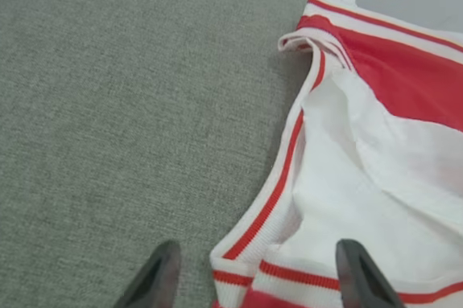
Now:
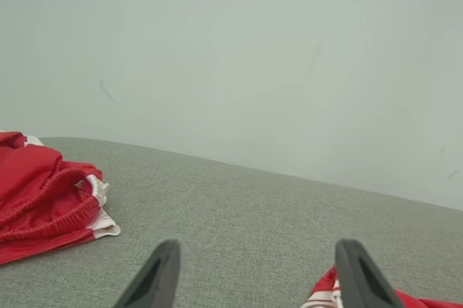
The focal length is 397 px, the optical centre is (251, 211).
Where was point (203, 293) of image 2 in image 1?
[155, 23]
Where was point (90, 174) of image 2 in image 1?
out of view
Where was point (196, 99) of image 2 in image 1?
out of view
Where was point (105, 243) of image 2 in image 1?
out of view
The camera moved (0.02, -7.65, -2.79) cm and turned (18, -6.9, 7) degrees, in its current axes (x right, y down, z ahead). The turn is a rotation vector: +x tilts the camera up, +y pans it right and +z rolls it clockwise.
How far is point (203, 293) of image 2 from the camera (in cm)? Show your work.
In image 1: (155, 23)
Lens distortion: small
Corrected for the turn = (155, 23) rotated by (-18, 6.9, -7) degrees = (198, 171)
Disparity in y = 171 − 293 = -122 px
Pixels from centre = 171 − 211 = -40 px
Depth = (focal length × move down − pixels from centre × move ahead) ÷ disparity = (397 × (-7.65) − (-40) × (-2.79)) ÷ (-122) = (-3037.05 − 111.6) ÷ (-122) = -3148.65 ÷ (-122) = 25.8 cm
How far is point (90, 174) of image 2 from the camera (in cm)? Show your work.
In image 1: out of view, so can't triangulate
Estimated depth ≈ 28.1 cm
